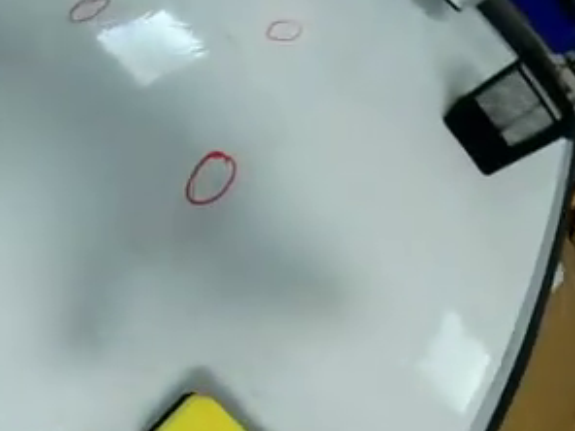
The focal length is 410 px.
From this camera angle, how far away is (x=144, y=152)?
226 millimetres

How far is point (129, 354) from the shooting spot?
0.183 metres

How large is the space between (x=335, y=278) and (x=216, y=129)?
0.119 m

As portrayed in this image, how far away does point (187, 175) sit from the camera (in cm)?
23.2

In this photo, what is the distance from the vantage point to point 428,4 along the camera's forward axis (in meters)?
0.446

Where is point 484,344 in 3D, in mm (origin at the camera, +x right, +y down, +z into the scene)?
(158, 99, 288)

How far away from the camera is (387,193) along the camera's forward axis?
0.293m

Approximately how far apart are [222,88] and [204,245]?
0.111 meters

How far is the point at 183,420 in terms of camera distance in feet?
0.530

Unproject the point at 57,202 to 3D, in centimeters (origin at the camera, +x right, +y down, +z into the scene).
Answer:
(-12.2, -1.1, 19.4)

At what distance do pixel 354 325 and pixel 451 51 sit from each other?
0.350 metres

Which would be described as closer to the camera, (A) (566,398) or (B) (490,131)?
(B) (490,131)

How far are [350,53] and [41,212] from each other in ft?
0.889

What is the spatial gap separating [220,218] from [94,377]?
11.1cm

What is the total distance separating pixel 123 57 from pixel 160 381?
0.202 m

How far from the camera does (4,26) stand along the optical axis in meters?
0.213

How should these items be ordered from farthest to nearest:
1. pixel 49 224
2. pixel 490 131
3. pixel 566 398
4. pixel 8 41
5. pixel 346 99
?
1. pixel 566 398
2. pixel 490 131
3. pixel 346 99
4. pixel 8 41
5. pixel 49 224

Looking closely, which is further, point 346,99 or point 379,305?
point 346,99

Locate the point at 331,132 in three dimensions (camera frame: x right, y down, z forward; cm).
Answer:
(3.1, -6.0, 29.0)

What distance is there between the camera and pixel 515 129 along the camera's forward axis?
0.321 metres

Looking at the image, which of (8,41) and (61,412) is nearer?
(61,412)

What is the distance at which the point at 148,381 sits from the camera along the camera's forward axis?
183 millimetres

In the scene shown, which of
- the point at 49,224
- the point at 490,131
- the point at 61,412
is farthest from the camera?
the point at 490,131
